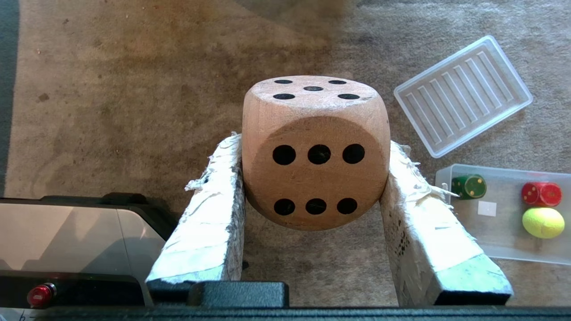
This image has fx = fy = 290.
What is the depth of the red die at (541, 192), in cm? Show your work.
Real size ≈ 5.1 cm
Edges: (541, 206), (542, 182)
Size in the image = √((542 - 541)² + (206 - 182)²) = 24 px
Depth = focal length × real size / size in the image = 290 × 5.1 / 24 = 61.6 cm
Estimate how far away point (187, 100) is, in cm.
66.9
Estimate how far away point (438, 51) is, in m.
0.673
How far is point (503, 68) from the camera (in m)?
0.667
